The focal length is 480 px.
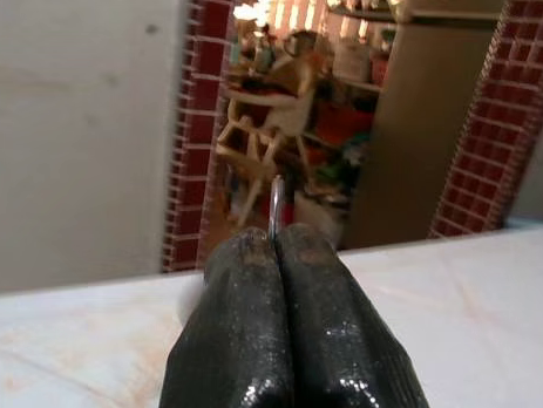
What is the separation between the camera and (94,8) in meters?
0.600

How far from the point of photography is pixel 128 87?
0.657 metres

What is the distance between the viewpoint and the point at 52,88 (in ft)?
1.993

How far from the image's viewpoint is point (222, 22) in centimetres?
67.5

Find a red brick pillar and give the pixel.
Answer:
(210, 79)

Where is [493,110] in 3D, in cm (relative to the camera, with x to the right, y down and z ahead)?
(54.9, -23.0, 122.4)

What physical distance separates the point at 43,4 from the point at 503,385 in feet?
2.038

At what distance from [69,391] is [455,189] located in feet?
3.995

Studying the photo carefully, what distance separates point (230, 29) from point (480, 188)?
835mm

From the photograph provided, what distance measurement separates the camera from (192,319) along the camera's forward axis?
0.220 ft

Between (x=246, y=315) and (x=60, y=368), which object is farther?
(x=60, y=368)

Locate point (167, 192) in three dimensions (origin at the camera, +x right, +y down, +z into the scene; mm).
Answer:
(-165, -17, 736)

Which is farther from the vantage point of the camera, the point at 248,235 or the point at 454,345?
the point at 454,345

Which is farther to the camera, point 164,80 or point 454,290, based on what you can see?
point 164,80

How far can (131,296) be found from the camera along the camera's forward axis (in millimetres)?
335

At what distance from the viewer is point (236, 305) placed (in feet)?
0.214

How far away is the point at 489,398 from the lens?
30.7cm

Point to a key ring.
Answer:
(275, 203)

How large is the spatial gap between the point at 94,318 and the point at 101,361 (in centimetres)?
4.4
